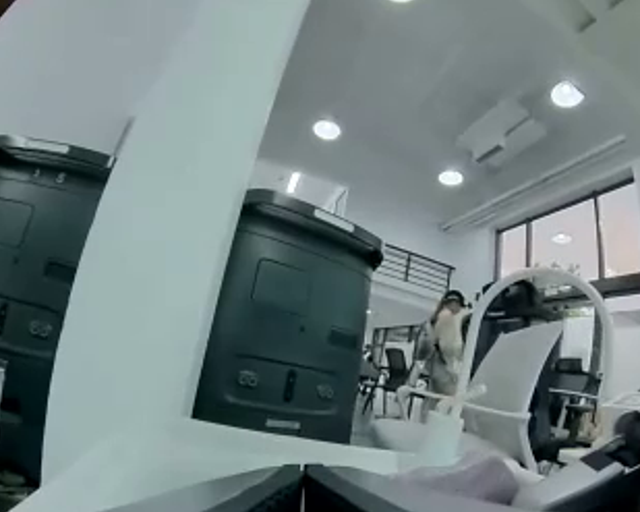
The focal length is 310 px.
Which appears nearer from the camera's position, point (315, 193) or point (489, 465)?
point (489, 465)

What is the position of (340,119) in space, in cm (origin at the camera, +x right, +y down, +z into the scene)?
(43.1, -277.8, 623.8)

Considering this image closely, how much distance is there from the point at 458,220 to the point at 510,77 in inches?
135.87

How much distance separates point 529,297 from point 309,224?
109.7 cm

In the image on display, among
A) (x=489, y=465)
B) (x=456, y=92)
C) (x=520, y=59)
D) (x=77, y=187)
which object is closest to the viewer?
(x=489, y=465)

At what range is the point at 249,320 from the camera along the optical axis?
2.499 ft

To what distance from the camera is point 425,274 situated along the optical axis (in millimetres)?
7348

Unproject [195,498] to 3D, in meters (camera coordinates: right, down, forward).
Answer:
(-0.033, 0.065, 0.065)

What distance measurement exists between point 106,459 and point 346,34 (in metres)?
5.899

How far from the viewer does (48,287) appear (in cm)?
64.2

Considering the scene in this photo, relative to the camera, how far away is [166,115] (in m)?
0.507

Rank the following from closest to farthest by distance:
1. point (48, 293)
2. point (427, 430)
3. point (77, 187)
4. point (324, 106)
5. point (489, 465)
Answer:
point (489, 465), point (427, 430), point (48, 293), point (77, 187), point (324, 106)

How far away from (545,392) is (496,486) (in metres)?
1.387

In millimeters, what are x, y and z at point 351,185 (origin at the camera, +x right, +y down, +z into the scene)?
(714, -1627, 7223)

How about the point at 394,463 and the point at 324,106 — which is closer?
the point at 394,463

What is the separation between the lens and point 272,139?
6666mm

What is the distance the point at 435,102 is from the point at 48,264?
6.388 m

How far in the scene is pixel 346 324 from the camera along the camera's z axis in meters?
0.911

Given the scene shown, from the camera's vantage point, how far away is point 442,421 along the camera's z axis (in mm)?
409

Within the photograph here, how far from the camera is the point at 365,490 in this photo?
7.6 cm

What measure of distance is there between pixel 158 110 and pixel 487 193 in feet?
25.618

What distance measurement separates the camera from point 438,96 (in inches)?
214.02

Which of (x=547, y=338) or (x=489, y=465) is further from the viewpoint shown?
(x=547, y=338)
